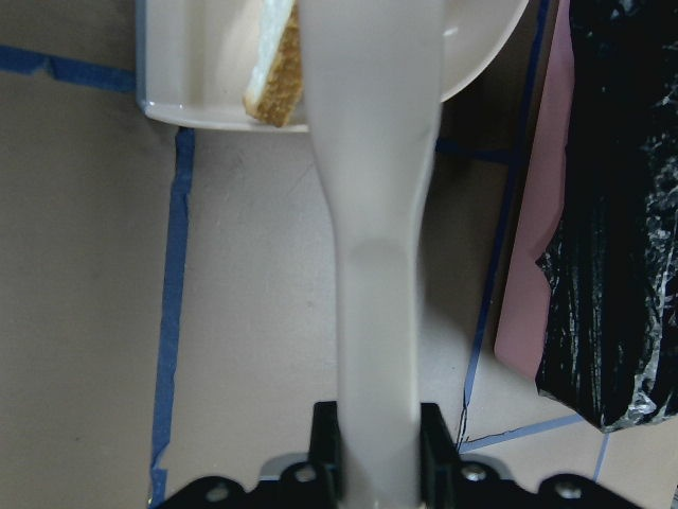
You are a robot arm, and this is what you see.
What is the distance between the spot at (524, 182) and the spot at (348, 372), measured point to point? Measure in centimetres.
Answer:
29.0 cm
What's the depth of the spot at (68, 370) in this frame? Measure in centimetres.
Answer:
24.3 cm
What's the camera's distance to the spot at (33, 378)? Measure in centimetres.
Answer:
23.6 cm
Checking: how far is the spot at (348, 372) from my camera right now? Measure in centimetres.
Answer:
13.7 cm
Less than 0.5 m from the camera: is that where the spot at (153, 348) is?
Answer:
yep
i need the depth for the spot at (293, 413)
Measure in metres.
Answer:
0.323 m
